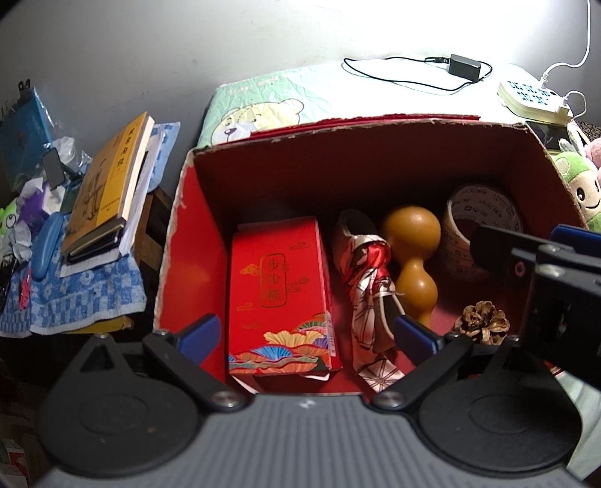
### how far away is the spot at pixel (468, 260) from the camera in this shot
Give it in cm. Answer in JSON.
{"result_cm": 21.1}

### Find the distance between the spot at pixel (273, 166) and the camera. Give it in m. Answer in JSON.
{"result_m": 0.214}

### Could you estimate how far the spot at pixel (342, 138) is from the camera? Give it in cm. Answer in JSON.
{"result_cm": 19.6}

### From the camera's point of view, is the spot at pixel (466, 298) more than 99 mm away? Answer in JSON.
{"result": true}

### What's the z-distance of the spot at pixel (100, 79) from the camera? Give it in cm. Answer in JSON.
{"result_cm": 40.3}

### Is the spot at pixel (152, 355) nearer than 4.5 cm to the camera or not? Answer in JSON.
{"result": false}

